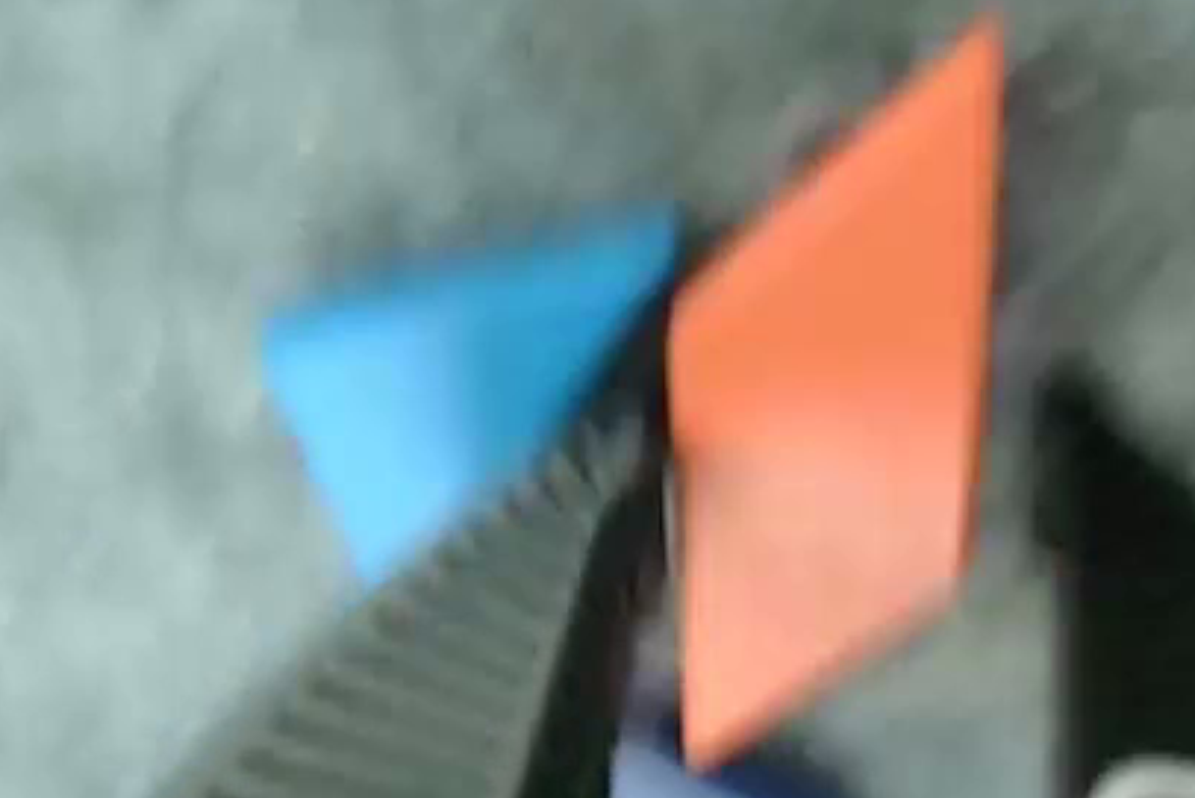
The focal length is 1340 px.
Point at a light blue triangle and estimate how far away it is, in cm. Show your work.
Location: (448, 381)
Edge pixels: (303, 459), (675, 269)
Apparent size = sqrt((675 - 303)^2 + (459 - 269)^2) = 418 px
Physical size: about 3.3 cm
Depth = focal length * physical size / apparent size = 1340 * 3.3 / 418 = 10.6 cm
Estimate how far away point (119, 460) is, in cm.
11.8
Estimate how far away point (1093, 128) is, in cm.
10.4
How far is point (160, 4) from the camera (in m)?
0.100
